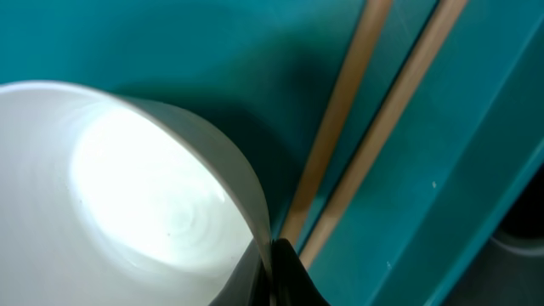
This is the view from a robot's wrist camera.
Q1. What is the distance between the camera and point (x=461, y=162) in meters? Roughly is fine. Leave out the unit.
A1. 0.10

Q2. Report the depth value at point (x=314, y=99). (Unit: meters) Roughly is fine. Leave out the unit.
A2. 0.11

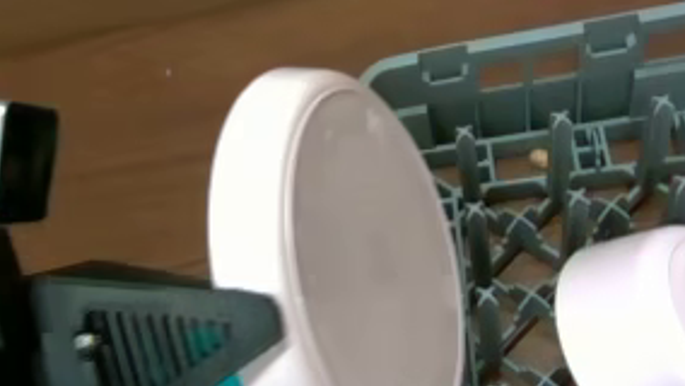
Q3. What is the distance between the camera and point (x=490, y=179) in meters? Roughly is fine. Leave out the unit.
A3. 0.54

Q4. Report the depth value at point (x=88, y=227). (Unit: meters) Roughly is fine. Leave out the unit.
A4. 0.61

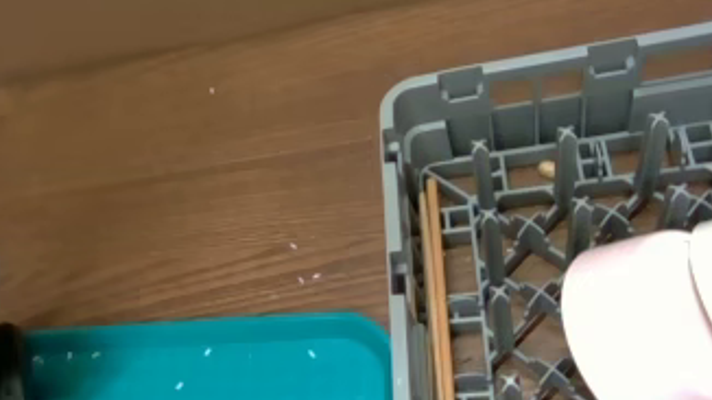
Q5. What is the distance between the camera and point (x=92, y=241) in meters? Roughly is fine. Leave out the unit.
A5. 0.62

Q6. Report the depth value at point (x=309, y=213). (Unit: meters) Roughly is fine. Leave out the unit.
A6. 0.59

